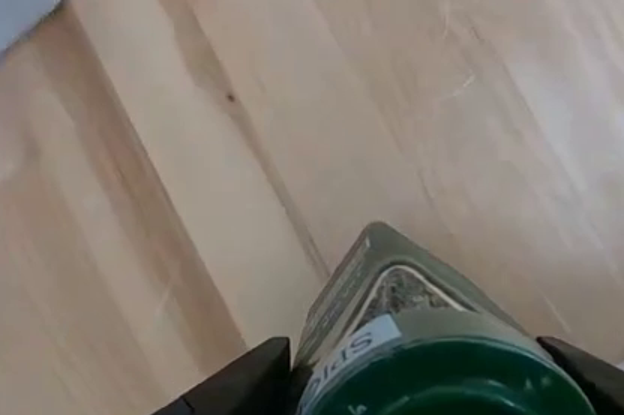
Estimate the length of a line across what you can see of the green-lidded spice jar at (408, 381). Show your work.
Actual span ≈ 3.8 cm
Edges: (306, 381), (572, 381)
Span in pixels = 572 - 306 = 266 px
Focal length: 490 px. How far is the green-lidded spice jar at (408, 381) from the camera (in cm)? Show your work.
Depth = focal length × actual span / span in pixels = 490 × 3.8 / 266 = 7.0 cm
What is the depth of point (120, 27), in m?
0.205
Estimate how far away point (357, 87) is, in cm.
18.5
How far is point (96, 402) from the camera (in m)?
0.220
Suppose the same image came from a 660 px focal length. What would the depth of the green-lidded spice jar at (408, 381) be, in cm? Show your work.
Depth = focal length × actual span / span in pixels = 660 × 3.8 / 266 = 9.4 cm
